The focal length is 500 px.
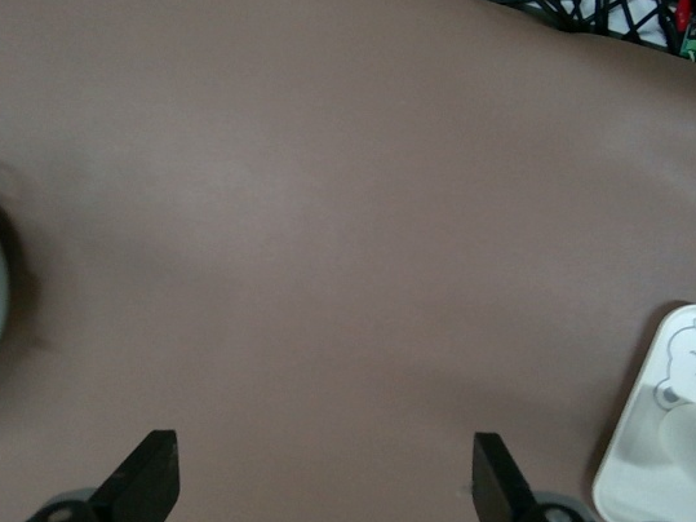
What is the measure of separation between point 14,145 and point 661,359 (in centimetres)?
66.6

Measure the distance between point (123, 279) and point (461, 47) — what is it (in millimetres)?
400

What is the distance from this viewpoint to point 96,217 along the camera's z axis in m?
0.50

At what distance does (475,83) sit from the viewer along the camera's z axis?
0.47m

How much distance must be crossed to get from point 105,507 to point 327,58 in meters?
0.45

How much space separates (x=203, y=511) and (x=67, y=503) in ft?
1.45

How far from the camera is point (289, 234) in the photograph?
0.49 m

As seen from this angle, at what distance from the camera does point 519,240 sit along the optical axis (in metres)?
0.47

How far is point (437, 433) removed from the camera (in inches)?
18.86

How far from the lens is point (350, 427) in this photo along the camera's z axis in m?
0.49

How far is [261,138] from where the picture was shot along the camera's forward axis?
48.9cm

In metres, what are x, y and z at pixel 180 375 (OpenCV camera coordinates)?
(-0.167, 0.114, 0.499)

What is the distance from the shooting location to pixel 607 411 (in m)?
0.47

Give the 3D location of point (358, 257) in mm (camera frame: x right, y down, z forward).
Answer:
(10, -3, 483)

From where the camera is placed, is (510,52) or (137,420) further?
(137,420)

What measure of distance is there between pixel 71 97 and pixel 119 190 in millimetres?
106

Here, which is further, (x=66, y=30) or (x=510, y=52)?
(x=66, y=30)

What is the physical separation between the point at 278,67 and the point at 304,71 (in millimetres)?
26

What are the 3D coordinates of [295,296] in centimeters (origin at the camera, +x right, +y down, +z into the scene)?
(-5.1, 3.5, 48.8)

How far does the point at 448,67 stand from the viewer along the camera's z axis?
1.555ft
